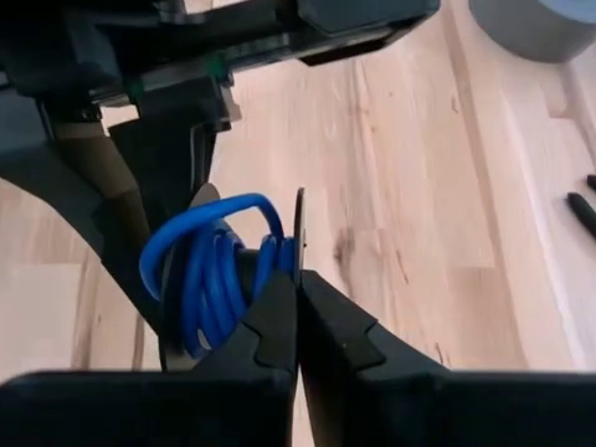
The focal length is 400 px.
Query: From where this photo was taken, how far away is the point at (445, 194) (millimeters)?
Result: 337
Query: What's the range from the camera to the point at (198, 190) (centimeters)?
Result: 12.2
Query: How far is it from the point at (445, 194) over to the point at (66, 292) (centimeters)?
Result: 29.3
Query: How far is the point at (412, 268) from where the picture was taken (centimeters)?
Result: 31.1
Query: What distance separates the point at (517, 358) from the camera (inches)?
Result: 12.1
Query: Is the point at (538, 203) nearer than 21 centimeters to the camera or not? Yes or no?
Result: No.
